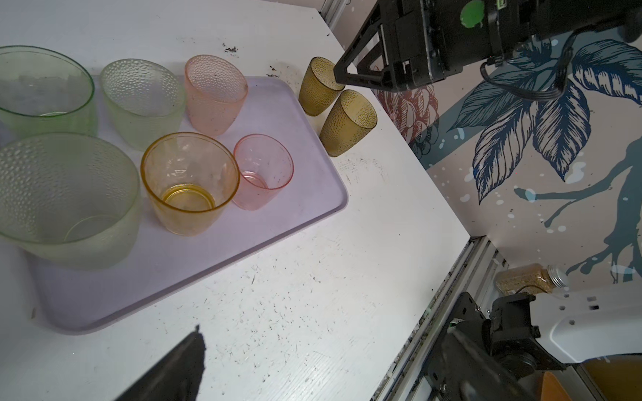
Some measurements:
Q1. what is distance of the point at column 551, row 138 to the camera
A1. I'd estimate 47.8 centimetres.

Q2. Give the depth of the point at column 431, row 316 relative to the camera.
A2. Somewhere near 44.1 centimetres.

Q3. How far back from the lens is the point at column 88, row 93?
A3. Somewhere near 24.1 centimetres.

